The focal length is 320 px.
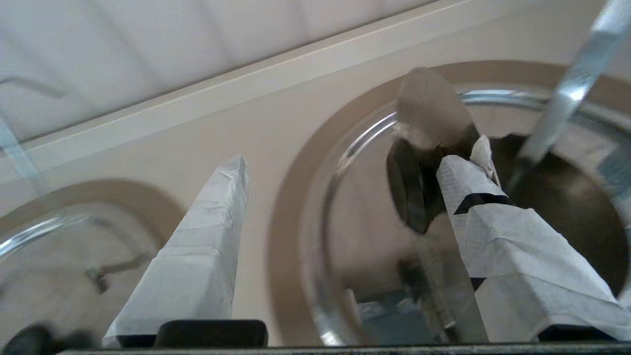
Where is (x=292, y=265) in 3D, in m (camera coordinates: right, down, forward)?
(-0.017, 0.057, 0.209)

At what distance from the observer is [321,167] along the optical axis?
237 mm

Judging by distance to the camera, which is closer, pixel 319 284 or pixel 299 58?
pixel 319 284

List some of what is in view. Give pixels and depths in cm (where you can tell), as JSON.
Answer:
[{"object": "lid", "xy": [365, 222], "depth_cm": 21.6}, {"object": "black knob", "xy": [409, 189]}, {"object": "slanting ladle handle", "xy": [572, 89]}]

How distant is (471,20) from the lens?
278mm

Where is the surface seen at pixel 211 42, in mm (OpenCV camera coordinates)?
(-97, -124, 288)

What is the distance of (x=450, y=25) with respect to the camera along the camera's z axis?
0.277m

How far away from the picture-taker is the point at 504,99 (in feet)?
0.759

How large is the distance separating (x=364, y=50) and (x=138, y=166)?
230 millimetres

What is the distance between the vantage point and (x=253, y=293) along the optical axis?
0.210 meters

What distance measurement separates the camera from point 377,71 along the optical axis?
10.87 inches

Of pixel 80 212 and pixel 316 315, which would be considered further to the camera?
pixel 80 212

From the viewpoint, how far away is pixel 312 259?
0.208 meters

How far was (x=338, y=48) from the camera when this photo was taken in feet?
0.917

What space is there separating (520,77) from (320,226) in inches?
7.29

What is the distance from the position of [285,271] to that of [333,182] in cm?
7.0

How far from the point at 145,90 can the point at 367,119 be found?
0.223m
